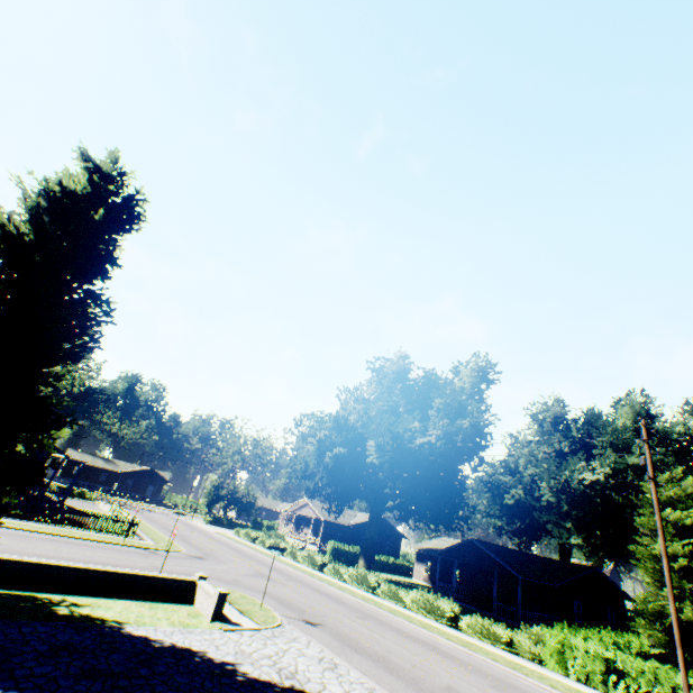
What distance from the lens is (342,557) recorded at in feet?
152

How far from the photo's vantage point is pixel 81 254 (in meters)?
13.9

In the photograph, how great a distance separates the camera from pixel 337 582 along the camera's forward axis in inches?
1150

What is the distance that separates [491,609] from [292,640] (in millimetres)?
31089

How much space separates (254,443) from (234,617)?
66658 mm

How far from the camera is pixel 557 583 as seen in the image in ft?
103

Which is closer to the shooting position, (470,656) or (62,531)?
(470,656)

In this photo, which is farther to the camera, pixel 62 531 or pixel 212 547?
pixel 212 547

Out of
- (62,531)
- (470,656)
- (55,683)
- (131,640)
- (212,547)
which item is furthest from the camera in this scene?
(212,547)

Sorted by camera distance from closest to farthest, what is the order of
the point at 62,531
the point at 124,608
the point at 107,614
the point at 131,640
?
the point at 131,640 → the point at 107,614 → the point at 124,608 → the point at 62,531

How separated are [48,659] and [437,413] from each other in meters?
33.2

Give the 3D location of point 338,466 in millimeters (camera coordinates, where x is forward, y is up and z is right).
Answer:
(35078, -11779, -724)

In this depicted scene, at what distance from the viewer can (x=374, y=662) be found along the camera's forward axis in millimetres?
13199

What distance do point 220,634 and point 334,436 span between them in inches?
930

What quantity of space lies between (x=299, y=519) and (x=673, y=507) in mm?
50959

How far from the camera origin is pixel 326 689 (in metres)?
10.1

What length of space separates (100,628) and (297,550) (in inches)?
1184

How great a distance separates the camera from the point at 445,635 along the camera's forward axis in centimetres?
1973

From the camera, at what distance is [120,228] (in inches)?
621

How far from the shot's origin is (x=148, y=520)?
42.2 m

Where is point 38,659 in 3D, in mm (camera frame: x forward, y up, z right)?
(8288, -7138, -6981)

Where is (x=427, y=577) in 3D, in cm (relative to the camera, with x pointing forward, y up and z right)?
(4538, -2922, 1023)
